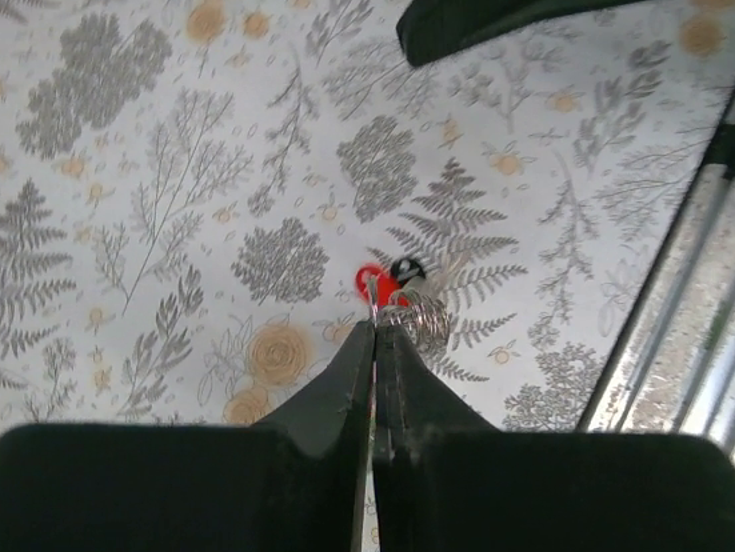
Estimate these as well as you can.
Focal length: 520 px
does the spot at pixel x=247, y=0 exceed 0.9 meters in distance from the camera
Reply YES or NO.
NO
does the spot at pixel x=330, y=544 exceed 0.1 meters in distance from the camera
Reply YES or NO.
NO
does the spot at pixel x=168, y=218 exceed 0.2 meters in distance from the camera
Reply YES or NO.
YES
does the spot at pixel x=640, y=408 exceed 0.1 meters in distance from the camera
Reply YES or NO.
YES
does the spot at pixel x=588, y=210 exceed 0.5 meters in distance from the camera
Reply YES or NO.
NO
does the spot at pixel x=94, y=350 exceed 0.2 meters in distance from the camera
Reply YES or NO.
YES
